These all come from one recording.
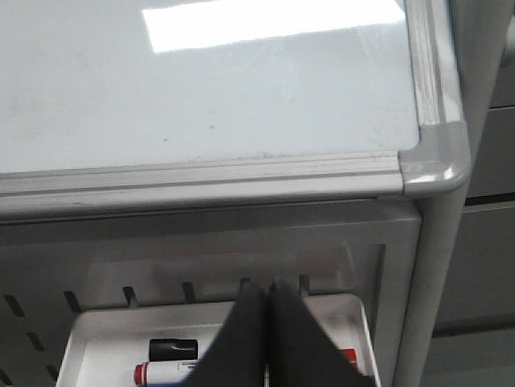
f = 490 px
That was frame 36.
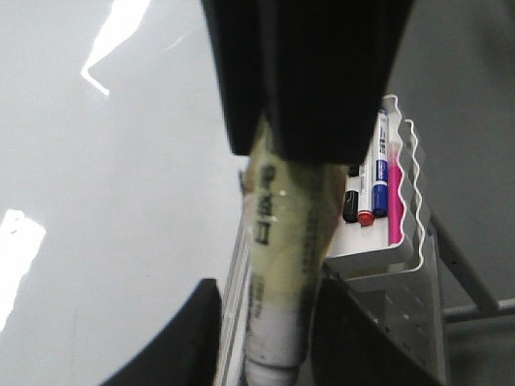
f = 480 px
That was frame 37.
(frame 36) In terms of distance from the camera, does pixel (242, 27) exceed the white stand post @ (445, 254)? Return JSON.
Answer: {"value": false}
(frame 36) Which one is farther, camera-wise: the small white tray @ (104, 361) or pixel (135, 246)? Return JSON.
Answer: {"value": "small white tray @ (104, 361)"}
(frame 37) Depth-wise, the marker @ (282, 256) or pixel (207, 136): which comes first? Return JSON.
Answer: {"value": "marker @ (282, 256)"}
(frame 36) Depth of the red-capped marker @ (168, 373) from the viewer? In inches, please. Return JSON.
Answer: {"value_in": 12.5}
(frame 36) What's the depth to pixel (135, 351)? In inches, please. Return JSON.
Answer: {"value_in": 13.6}
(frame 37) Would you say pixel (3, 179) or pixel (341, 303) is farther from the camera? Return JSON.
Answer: {"value": "pixel (3, 179)"}
